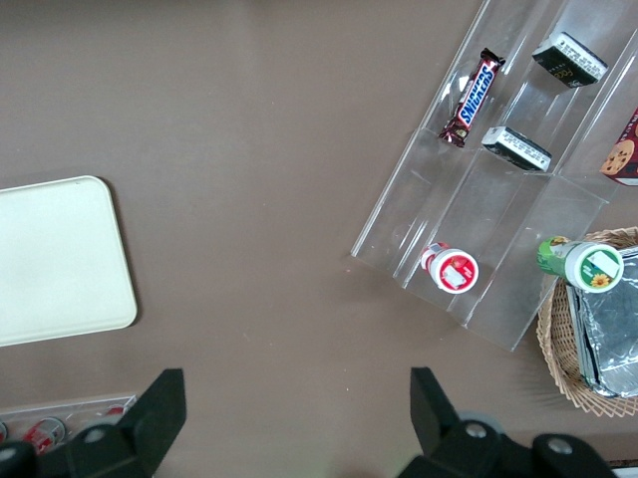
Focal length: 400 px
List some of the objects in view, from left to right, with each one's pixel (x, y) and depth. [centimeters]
1. white bottle with red cap label: [455, 271]; 42.5 cm
2. chocolate bar: [476, 91]; 50.9 cm
3. chocolate bar: [506, 142]; 46.7 cm

